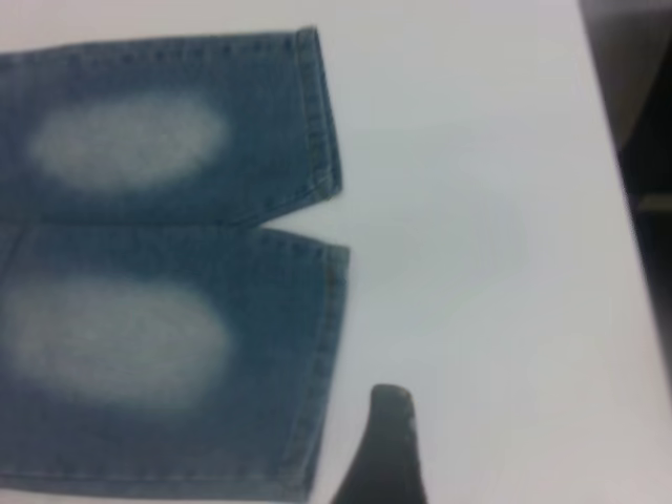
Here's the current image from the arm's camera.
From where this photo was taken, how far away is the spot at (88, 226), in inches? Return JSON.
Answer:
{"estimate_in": 20.8}
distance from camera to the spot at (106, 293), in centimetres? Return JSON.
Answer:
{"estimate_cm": 50.1}
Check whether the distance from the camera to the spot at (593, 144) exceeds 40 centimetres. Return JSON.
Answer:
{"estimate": true}
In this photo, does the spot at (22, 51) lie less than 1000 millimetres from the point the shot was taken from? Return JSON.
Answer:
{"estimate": true}
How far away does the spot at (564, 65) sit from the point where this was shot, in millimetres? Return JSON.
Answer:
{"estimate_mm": 561}
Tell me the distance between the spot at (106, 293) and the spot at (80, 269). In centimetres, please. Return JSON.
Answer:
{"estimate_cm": 3.3}
